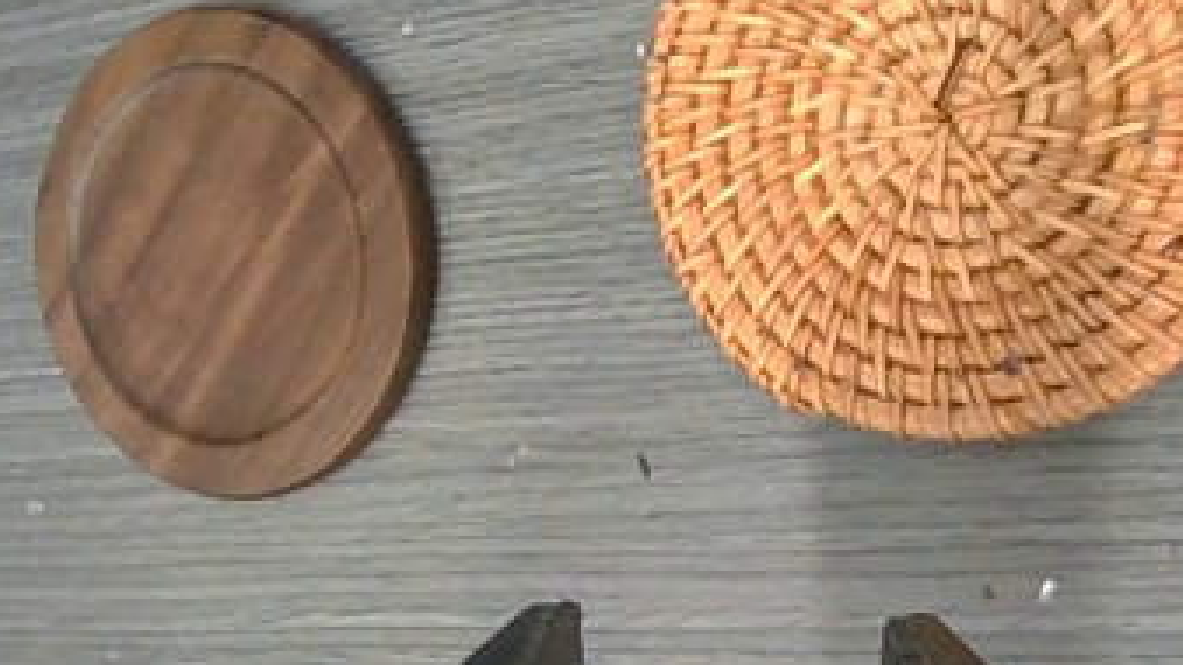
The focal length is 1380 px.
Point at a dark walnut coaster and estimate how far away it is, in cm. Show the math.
Location: (232, 211)
Edge pixels: (234, 12), (234, 495)
Span in the image = 495 - 12 = 483 px
Physical span ≈ 8.8 cm
Distance = focal length × physical span / span in the image = 1380 × 8.8 / 483 = 25.1 cm
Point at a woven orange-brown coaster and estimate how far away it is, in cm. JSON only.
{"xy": [981, 110], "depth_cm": 19.8}
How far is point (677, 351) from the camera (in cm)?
22.8
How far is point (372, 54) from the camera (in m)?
0.242
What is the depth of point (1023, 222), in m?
0.198
